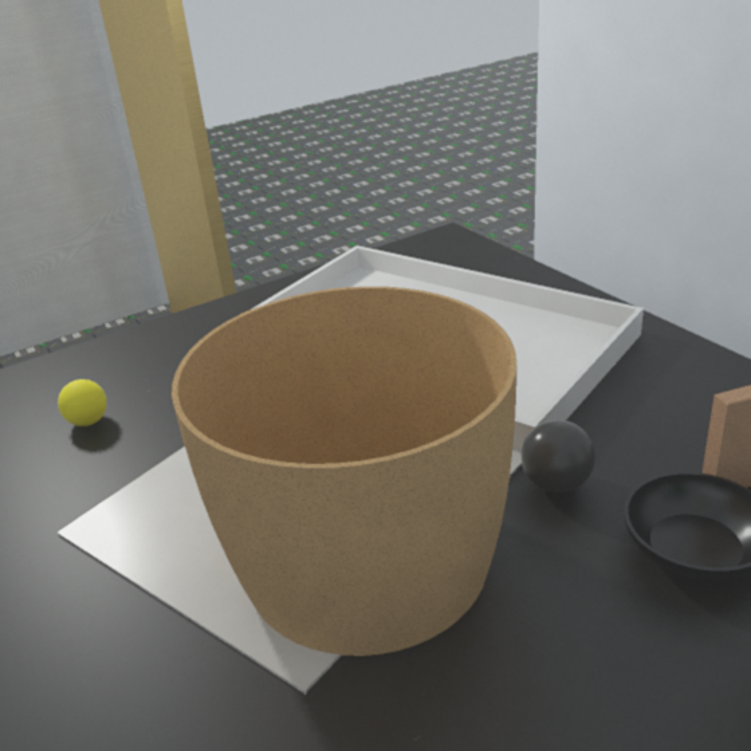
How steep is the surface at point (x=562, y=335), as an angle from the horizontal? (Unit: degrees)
0
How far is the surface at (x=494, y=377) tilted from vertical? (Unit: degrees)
2
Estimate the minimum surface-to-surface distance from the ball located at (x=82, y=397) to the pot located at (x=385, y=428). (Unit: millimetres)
202
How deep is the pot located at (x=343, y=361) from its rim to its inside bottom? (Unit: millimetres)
145
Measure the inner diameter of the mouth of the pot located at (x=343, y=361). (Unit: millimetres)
188
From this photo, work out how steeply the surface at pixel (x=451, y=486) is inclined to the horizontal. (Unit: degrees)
88
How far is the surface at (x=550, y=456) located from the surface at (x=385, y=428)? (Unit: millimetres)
118
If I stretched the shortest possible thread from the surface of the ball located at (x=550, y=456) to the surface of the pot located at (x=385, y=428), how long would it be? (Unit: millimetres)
40
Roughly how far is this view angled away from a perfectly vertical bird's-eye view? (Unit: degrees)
58
